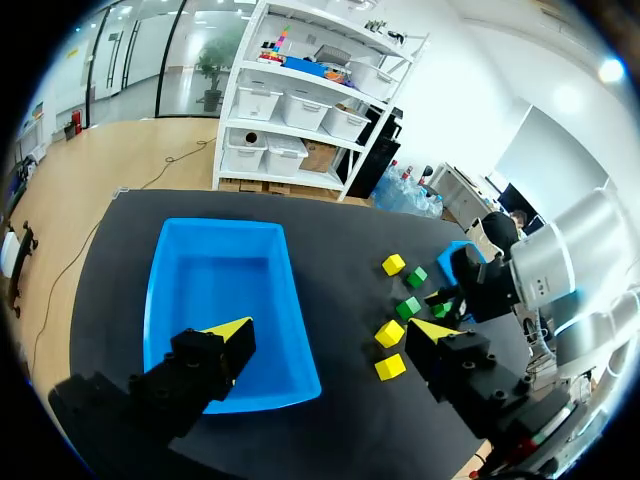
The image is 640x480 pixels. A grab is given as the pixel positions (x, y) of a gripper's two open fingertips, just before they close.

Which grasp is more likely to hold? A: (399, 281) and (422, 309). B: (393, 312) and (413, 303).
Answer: B

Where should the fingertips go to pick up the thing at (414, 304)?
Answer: [[398, 300], [412, 321]]

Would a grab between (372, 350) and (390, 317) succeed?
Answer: Yes

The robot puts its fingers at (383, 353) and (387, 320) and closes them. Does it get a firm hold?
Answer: Yes

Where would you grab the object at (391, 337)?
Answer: [[375, 325], [396, 346]]

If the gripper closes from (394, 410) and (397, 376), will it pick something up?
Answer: No

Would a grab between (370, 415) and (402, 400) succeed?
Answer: No

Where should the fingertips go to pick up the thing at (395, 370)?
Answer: [[385, 386], [386, 351]]

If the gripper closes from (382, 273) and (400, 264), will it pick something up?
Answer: Yes

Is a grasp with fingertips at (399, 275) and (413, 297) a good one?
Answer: No

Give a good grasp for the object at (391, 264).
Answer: [[381, 258], [396, 279]]

